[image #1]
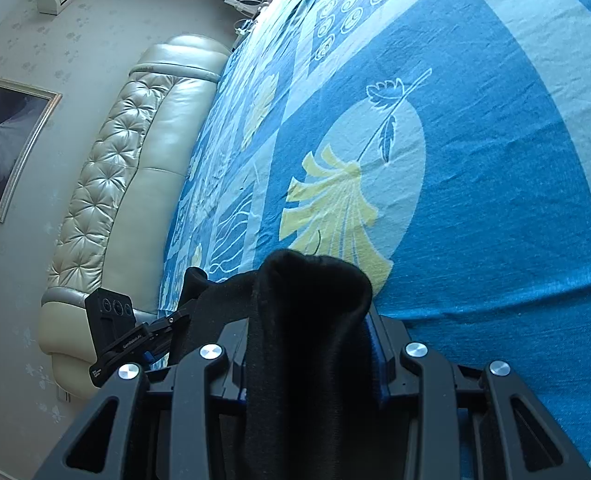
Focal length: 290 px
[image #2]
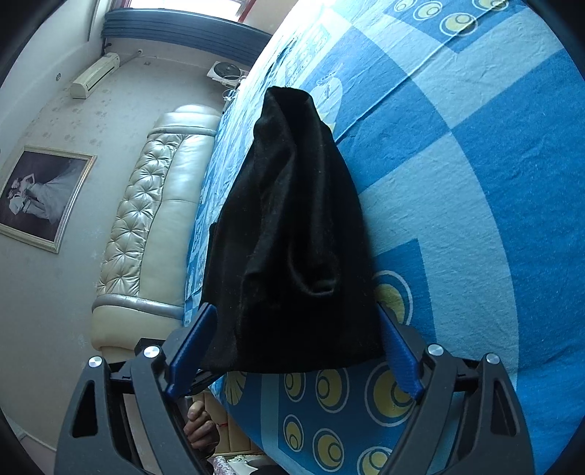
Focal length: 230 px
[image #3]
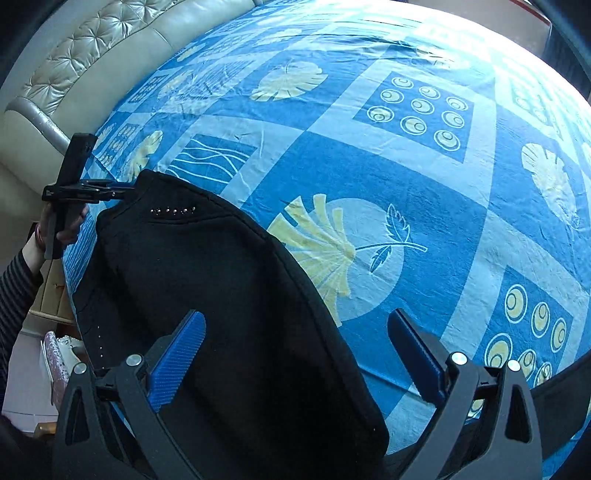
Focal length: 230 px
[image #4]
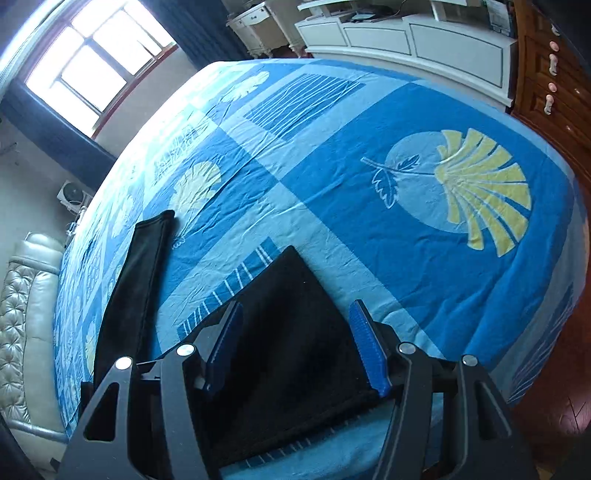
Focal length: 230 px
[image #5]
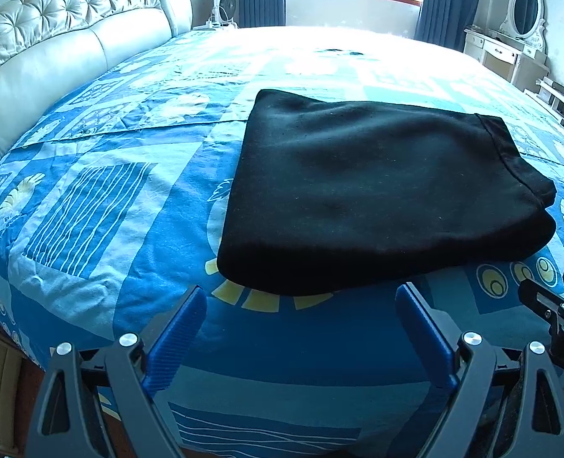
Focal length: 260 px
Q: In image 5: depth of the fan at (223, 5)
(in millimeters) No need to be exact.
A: That's 1685 millimeters.
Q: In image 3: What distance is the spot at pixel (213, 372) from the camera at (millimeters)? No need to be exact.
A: The depth is 157 millimeters.
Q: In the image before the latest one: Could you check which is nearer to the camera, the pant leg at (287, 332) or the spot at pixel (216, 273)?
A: The nearer one is the pant leg at (287, 332).
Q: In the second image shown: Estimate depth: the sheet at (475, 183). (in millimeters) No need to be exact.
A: The camera is 69 millimeters from the sheet at (475, 183).
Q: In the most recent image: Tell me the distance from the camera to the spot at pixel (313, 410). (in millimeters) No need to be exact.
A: That's 115 millimeters.
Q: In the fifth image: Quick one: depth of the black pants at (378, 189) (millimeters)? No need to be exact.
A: Roughly 156 millimeters.
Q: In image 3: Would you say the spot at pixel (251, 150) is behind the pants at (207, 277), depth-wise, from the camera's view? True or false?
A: true
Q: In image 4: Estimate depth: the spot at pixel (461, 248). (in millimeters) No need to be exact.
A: About 121 millimeters from the camera.
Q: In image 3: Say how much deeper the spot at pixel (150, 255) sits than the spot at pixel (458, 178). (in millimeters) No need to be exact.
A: 42 millimeters, approximately.
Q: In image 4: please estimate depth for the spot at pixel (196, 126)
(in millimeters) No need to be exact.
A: About 436 millimeters.
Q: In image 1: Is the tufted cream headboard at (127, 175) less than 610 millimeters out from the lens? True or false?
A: false
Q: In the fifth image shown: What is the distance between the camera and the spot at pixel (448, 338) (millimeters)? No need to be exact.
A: Close to 66 millimeters.
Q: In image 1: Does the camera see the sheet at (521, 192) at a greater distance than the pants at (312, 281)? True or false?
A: false
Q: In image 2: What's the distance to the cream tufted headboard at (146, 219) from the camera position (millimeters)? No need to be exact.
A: Its depth is about 1053 millimeters.
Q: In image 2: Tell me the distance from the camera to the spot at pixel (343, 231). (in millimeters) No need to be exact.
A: I'd say 114 millimeters.
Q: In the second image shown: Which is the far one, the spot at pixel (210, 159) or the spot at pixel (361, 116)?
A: That would be the spot at pixel (210, 159).
